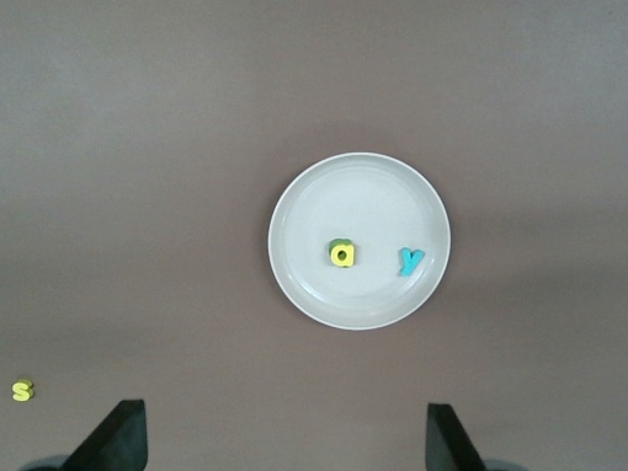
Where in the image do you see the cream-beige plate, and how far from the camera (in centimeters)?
(308, 277), 54.4 centimeters

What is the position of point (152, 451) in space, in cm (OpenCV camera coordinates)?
(-20.6, 27.6, 60.3)

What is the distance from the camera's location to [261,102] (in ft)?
1.678

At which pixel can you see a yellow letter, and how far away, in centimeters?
(344, 253), 53.2 centimeters

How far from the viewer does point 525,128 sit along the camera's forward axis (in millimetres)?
514

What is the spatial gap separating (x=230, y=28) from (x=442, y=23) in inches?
8.67

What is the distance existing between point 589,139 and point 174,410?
57.9 centimetres

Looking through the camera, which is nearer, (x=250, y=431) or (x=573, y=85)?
(x=573, y=85)

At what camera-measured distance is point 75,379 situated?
582 mm

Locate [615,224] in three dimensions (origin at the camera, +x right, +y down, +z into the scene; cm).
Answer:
(34.4, -1.3, 53.5)

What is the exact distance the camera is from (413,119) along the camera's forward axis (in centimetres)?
51.3

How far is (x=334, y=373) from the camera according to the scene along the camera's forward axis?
1.892 feet

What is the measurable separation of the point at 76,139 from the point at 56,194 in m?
0.068

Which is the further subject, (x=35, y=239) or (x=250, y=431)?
(x=250, y=431)

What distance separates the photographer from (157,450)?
60.2 cm

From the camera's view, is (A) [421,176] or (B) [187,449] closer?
(A) [421,176]

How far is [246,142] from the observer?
520 millimetres

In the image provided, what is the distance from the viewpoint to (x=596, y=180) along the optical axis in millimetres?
525

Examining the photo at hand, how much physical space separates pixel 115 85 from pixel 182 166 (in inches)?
4.30
